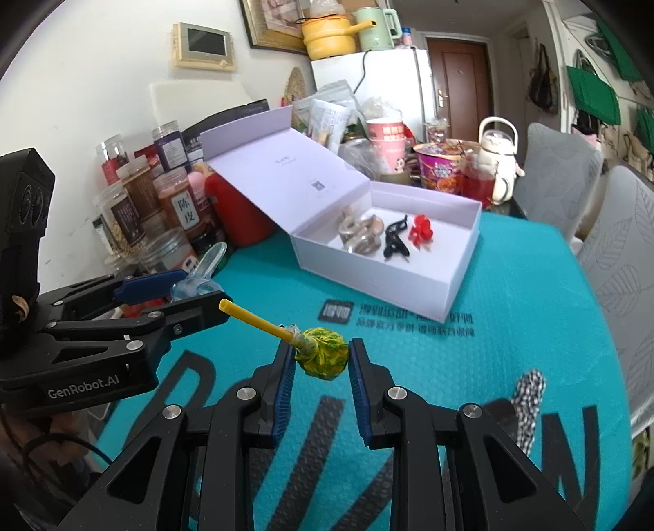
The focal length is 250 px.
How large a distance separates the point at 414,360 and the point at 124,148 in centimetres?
59.9

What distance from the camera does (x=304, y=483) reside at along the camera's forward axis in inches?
6.21

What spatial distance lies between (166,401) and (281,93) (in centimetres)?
104.0

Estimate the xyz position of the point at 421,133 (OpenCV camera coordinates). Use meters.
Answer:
(0.430, -0.622, 0.888)

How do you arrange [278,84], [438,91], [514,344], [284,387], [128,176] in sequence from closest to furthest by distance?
[284,387] < [514,344] < [128,176] < [278,84] < [438,91]

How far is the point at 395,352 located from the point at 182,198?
0.370 m

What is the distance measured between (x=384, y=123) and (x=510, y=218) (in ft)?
1.068

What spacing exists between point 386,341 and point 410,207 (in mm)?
286

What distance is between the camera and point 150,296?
0.497ft

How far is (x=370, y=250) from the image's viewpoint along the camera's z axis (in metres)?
0.368

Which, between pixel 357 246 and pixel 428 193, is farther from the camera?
pixel 428 193

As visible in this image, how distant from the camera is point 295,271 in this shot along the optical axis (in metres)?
0.381

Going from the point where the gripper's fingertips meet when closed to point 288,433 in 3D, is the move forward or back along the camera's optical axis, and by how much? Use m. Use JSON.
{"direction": "forward", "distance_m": 0.067}

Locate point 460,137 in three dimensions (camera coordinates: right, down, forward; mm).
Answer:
(2071, -2106, 2887)

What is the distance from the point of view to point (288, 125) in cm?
47.7

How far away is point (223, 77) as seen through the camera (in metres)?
0.532

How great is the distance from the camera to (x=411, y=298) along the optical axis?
0.885 feet

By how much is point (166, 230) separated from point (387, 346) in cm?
38.7

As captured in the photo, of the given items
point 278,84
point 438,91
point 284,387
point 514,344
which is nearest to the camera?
point 284,387

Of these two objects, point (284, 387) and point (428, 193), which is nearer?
point (284, 387)

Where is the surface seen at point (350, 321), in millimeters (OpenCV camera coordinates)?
(34, 49, 287)

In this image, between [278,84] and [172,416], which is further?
[278,84]

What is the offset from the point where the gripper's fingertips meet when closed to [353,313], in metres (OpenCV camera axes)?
(0.038, 0.004, 0.167)

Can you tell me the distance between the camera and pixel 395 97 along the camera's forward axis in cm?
82.0

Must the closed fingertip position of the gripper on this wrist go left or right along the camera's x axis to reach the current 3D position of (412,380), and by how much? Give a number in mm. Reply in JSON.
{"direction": "right", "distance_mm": 86}

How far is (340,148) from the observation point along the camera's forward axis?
1.581ft

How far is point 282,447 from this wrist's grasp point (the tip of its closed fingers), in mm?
132
